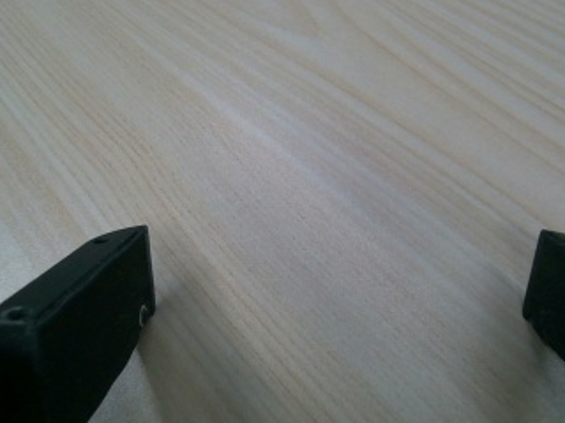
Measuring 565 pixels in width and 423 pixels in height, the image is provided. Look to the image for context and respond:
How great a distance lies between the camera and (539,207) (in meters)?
0.107

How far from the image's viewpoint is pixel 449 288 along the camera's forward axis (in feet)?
0.320

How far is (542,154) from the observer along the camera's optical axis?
0.115 metres

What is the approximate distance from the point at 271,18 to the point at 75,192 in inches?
3.76

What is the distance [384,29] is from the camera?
143 millimetres

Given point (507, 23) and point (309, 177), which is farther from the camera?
point (507, 23)

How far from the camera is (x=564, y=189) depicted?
10.9 centimetres

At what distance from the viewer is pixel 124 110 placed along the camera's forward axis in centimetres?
13.0

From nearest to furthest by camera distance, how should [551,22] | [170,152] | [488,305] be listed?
[488,305]
[170,152]
[551,22]

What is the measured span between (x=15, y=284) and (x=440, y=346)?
0.110 meters

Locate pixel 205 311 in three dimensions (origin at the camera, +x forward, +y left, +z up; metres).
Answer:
(0.098, 0.019, -0.025)

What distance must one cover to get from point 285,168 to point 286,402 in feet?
0.209

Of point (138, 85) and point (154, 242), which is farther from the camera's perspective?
point (138, 85)

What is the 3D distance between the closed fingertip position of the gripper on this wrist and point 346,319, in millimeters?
27

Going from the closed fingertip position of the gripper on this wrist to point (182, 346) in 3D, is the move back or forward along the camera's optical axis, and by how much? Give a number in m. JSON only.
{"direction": "back", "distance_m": 0.018}

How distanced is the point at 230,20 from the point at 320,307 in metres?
0.115

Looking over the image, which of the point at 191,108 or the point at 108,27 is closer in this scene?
the point at 191,108

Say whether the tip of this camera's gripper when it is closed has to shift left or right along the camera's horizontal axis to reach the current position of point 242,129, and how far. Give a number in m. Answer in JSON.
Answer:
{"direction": "left", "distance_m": 0.027}

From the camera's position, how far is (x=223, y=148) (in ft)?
0.396

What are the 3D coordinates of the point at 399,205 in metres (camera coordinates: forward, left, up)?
(0.109, -0.034, 0.002)

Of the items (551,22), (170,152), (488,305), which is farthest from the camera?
(551,22)

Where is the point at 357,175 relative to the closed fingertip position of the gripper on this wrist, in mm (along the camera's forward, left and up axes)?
(2, -9, 17)

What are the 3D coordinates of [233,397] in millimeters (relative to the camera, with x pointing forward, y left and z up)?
(89, 11, -43)

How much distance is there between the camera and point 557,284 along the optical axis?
2.94 inches

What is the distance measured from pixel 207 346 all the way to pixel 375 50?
0.376 feet

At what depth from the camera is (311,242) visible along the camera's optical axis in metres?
0.105
